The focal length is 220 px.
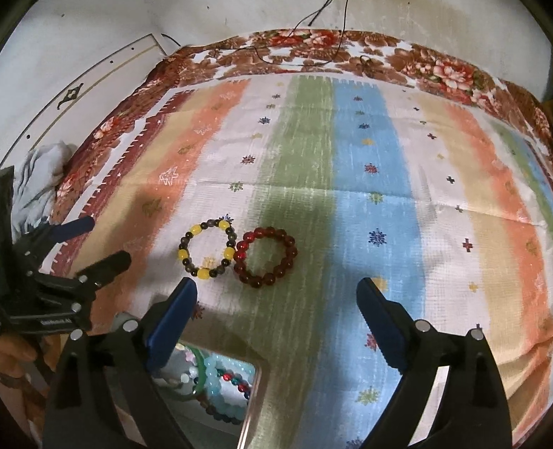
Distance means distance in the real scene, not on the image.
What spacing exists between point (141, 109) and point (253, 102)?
40.8 cm

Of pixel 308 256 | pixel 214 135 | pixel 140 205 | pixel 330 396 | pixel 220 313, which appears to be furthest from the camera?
pixel 214 135

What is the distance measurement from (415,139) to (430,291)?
280 millimetres

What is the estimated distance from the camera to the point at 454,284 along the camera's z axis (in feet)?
0.62

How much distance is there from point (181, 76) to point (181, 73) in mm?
49

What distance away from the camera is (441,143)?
0.31 meters

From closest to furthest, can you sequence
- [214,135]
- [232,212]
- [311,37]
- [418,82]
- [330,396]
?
[330,396] < [232,212] < [214,135] < [418,82] < [311,37]

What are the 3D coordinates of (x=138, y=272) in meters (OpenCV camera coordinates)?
(-0.181, 0.063, 0.241)

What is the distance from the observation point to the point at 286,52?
597 millimetres

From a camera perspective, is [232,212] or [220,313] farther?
[232,212]

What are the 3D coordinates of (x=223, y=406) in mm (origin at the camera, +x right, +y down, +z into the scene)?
(-52, 178, 153)

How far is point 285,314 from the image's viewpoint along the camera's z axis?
207 millimetres

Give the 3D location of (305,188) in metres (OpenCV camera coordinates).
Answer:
(0.039, -0.048, 0.289)

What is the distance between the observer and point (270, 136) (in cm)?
35.9

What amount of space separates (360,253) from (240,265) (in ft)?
0.44

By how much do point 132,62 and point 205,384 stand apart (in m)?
1.20

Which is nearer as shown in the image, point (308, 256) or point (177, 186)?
point (308, 256)

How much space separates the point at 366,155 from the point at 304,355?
0.953 ft

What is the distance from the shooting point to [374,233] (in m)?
0.24

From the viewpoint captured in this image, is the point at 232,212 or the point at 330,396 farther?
the point at 232,212

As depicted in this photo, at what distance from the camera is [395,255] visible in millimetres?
222

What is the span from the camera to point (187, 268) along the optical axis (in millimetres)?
239

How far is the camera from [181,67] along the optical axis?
66.3 centimetres
